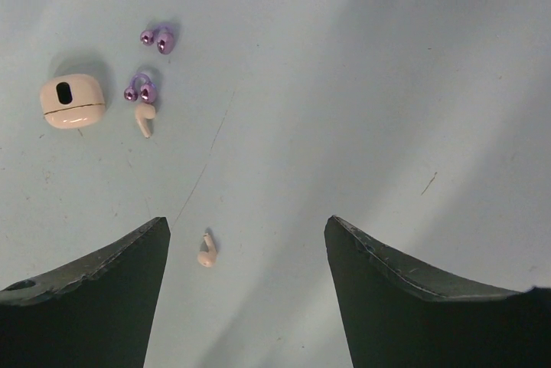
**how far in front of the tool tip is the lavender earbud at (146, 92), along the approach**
17.0 cm forward.

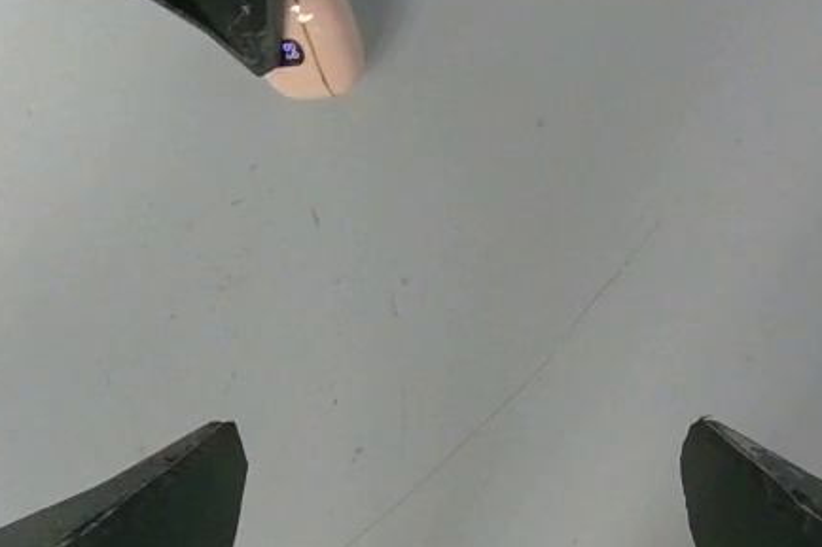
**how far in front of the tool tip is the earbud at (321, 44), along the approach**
21.7 cm forward.

